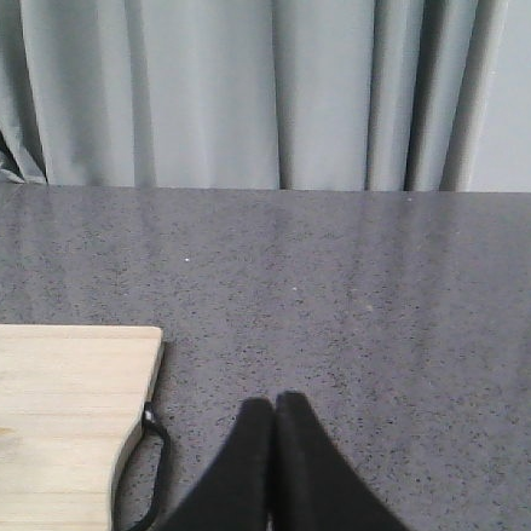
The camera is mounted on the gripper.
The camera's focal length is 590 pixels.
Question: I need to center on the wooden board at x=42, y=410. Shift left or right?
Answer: Left

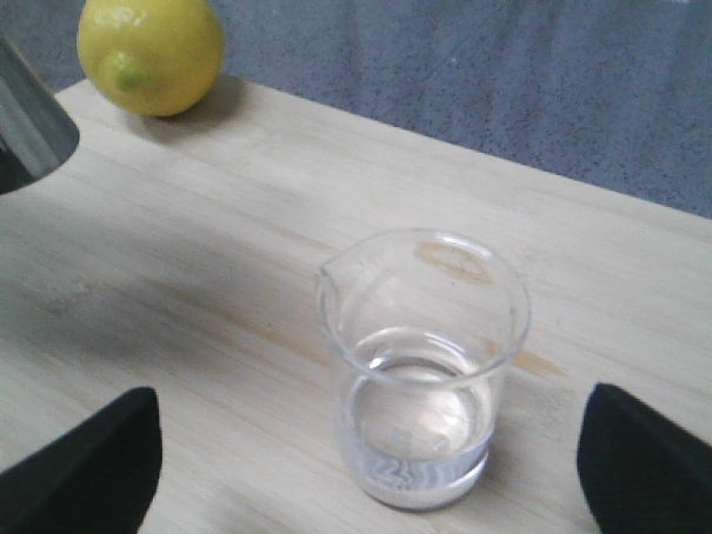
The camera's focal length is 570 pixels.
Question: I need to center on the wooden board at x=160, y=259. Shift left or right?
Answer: Left

